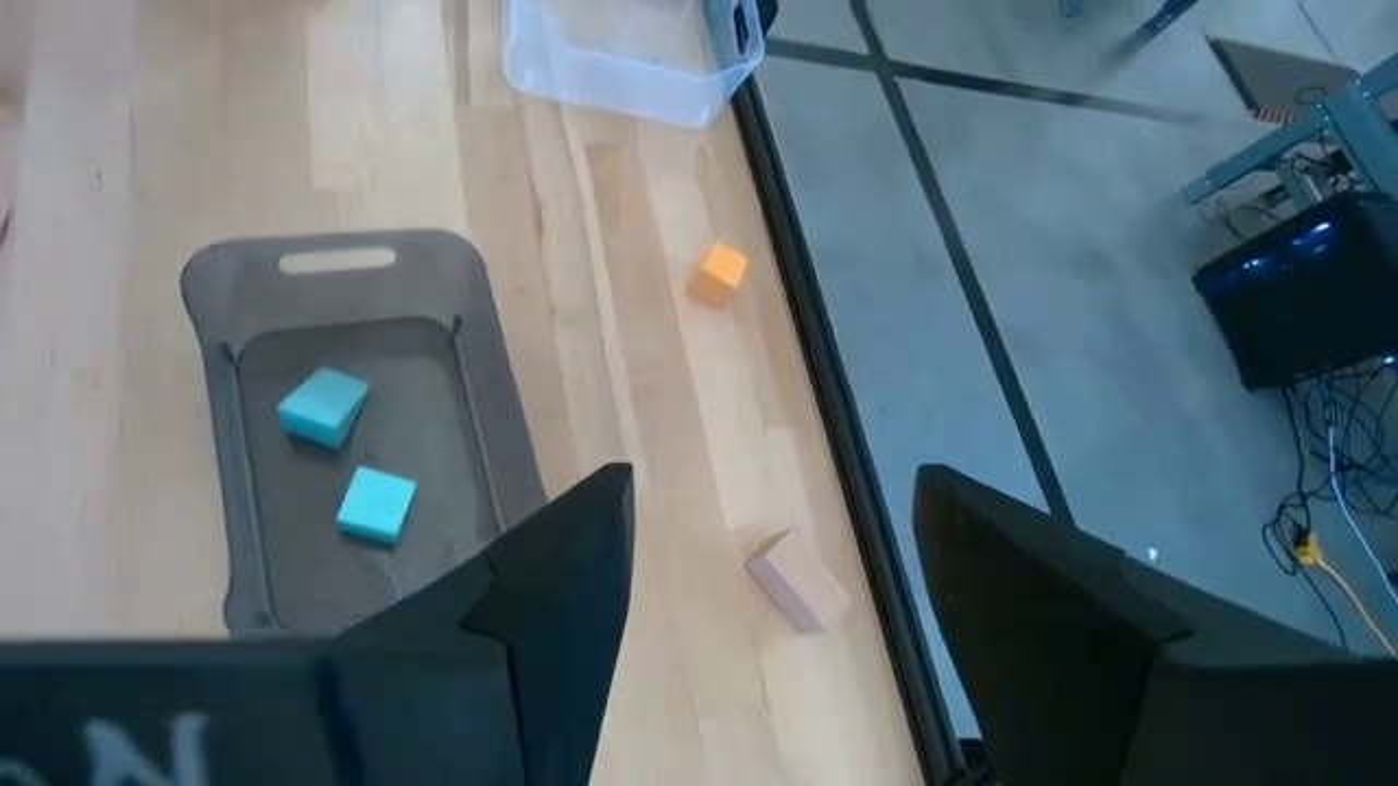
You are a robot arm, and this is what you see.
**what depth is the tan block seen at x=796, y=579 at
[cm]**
approximately 45.3 centimetres

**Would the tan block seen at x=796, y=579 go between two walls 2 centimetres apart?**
no

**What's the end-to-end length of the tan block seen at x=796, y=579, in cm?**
approximately 6.8 centimetres

